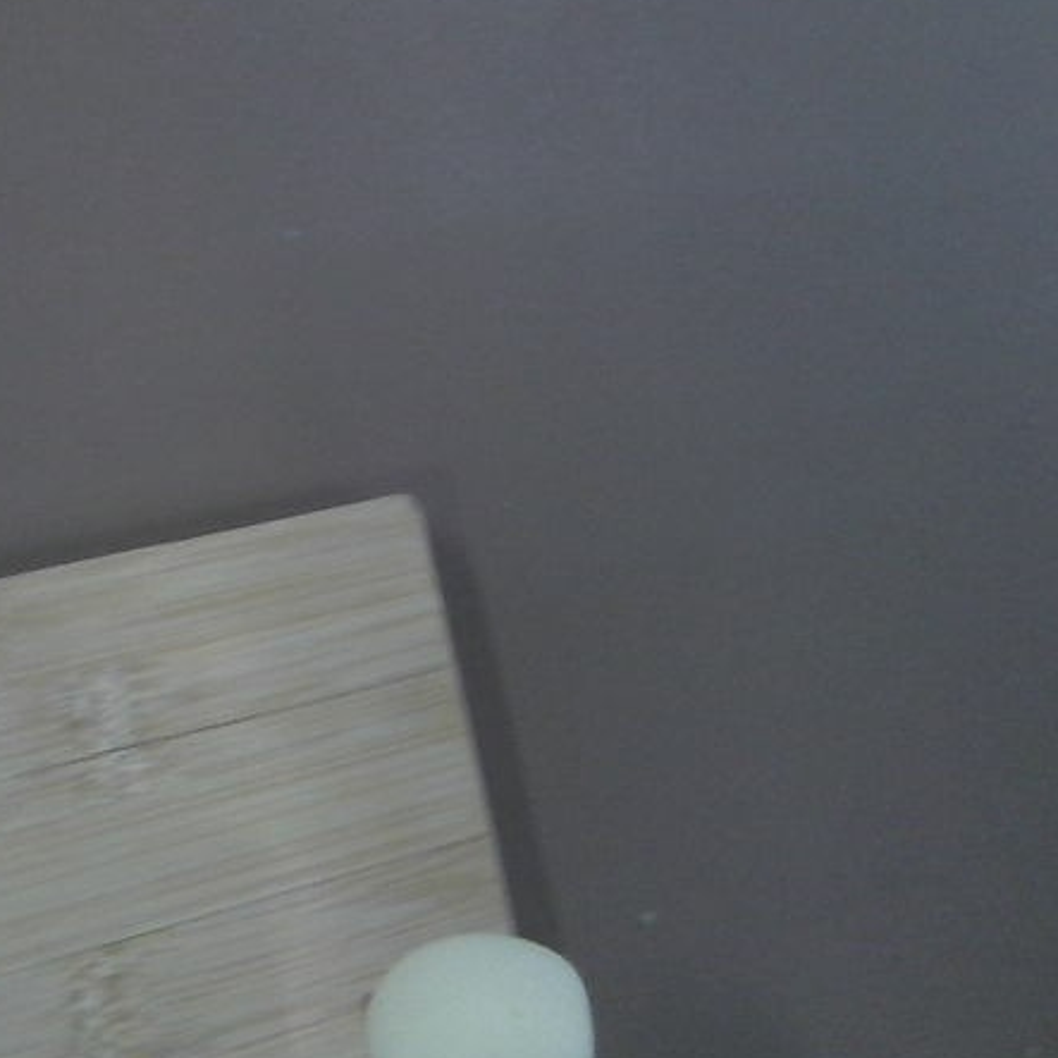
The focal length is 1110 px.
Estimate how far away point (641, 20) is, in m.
0.26
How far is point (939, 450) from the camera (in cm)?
25.9
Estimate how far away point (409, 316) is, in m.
0.24
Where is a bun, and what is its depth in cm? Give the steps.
Location: (478, 1016)
Opposite edges: (368, 1001), (591, 1001)
Span in pixels = 591 − 368 = 223 px
Actual span ≈ 3.5 cm
Distance = focal length × actual span / span in pixels = 1110 × 3.5 / 223 = 17.4 cm
